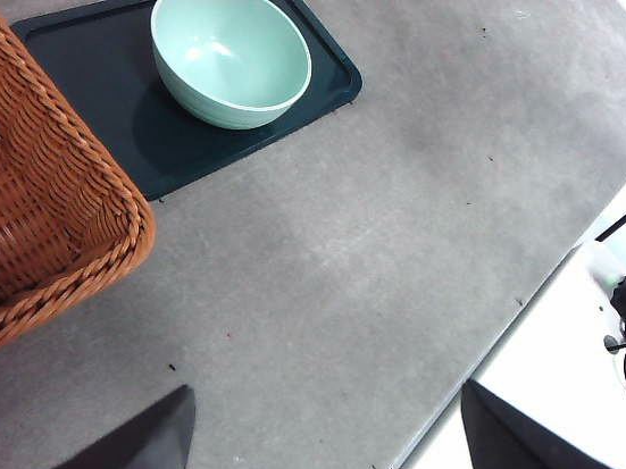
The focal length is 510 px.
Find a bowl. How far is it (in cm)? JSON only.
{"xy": [232, 57], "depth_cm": 44.1}
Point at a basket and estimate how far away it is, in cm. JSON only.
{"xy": [63, 224], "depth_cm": 33.0}
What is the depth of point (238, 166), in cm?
41.7
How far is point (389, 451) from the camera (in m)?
0.377
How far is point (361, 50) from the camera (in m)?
0.533
